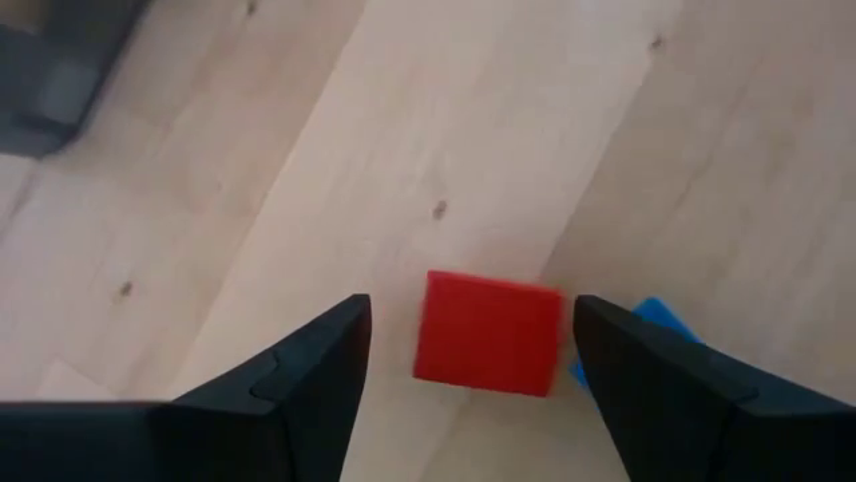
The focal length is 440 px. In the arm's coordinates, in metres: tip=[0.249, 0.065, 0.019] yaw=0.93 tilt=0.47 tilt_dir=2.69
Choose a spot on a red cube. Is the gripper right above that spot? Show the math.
Red cube: pixel (488, 332)
Going straight down, the gripper lands at: (471, 320)
Offset right in the picture ≈ 0.005 m
Offset up in the picture ≈ -0.003 m
Picture right, in the arm's axes = (cos(yaw), sin(yaw)) = (cos(0.93), sin(0.93)) = (0.598, 0.802)
Picture up, in the arm's axes = (-sin(yaw), cos(yaw)) = (-0.802, 0.598)
Move = offset right × picture right + offset up × picture up = 0.005 × (0.598, 0.802) + (-0.003) × (-0.802, 0.598) = (0.005, 0.002) m
Goal = tip + move = (0.249, 0.065) + (0.005, 0.002) = (0.254, 0.067) m
Distance to move = √(0.005² + 0.002²) = 0.005 m
Lined up (within 0.02 m)? 0.005 < 0.02, so yes
